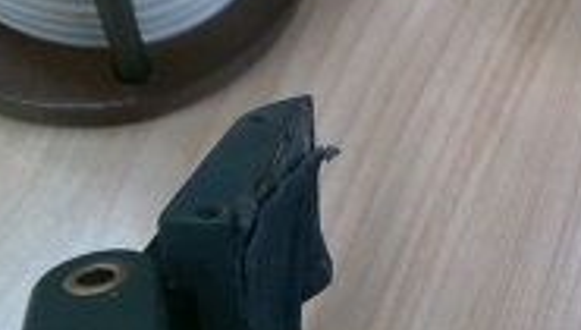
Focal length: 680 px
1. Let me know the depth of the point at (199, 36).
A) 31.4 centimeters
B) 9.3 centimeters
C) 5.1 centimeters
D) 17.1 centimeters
D
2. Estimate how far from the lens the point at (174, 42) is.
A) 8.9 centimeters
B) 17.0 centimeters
B
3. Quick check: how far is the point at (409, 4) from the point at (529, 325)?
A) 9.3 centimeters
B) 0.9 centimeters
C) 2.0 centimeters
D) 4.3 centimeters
A
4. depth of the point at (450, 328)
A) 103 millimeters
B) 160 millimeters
B
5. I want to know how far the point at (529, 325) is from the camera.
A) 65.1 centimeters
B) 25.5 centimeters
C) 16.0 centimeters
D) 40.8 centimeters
C
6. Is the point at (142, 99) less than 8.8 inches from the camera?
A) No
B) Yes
B
